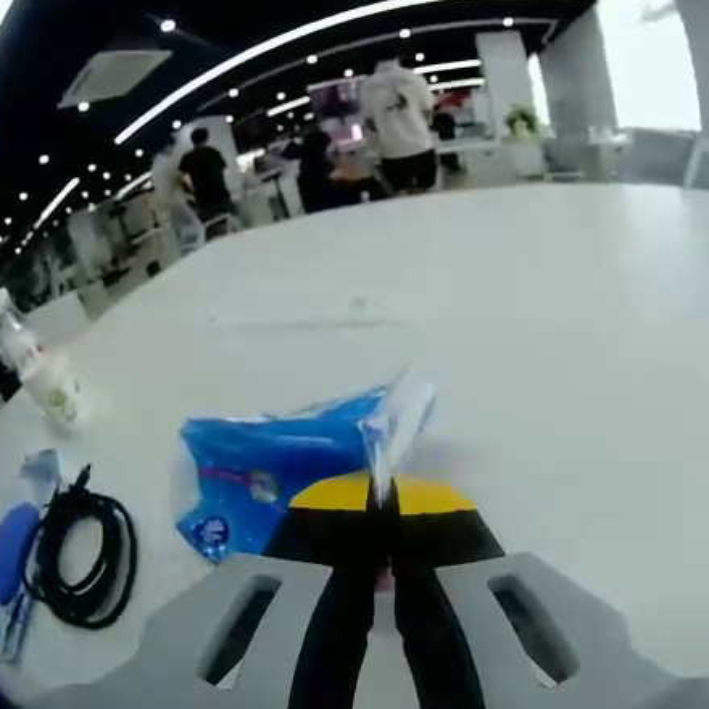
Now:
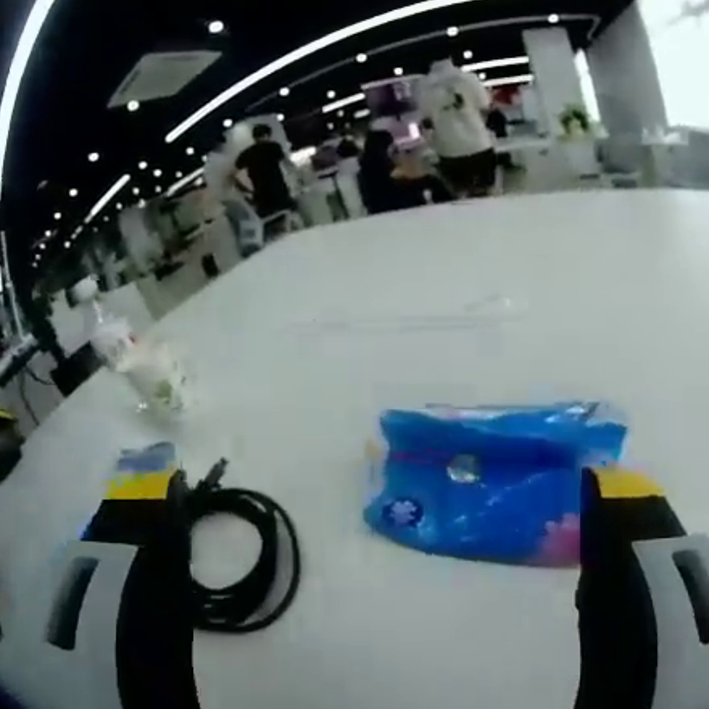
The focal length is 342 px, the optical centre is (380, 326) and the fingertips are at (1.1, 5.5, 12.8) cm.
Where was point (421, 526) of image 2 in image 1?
[225, 546]
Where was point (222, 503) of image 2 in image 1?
[86, 506]
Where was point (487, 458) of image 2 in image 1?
[285, 472]
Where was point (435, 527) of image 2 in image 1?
[237, 548]
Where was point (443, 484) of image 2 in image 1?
[248, 502]
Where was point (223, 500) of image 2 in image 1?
[86, 504]
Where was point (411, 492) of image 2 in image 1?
[220, 510]
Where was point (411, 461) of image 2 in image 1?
[220, 476]
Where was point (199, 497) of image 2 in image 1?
[67, 500]
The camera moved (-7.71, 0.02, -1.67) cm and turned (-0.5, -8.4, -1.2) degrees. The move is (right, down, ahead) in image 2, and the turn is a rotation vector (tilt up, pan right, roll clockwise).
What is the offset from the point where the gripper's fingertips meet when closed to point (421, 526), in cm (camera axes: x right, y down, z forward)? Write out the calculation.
Same point in image 1: (225, 546)
Lens distortion: too large to triangulate
Estimated depth ≈ 15.3 cm
Right of the camera ≈ 2.1 cm
Down from the camera ≈ 10.3 cm
From the fingertips = (right, down, depth) - fingertips = (2.1, 10.3, 15.3) - (1.1, 5.5, 12.8) = (1.0, 4.8, 2.5) cm
Between the fingers? no
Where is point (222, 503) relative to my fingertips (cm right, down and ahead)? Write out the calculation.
Same point in image 1: (86, 506)
Lens distortion: too large to triangulate
Estimated depth ≈ 19.0 cm
Right of the camera ≈ -10.7 cm
Down from the camera ≈ 11.9 cm
From the fingertips = (right, down, depth) - fingertips = (-10.7, 11.9, 19.0) - (1.1, 5.5, 12.8) = (-11.8, 6.4, 6.2) cm
Between the fingers? no
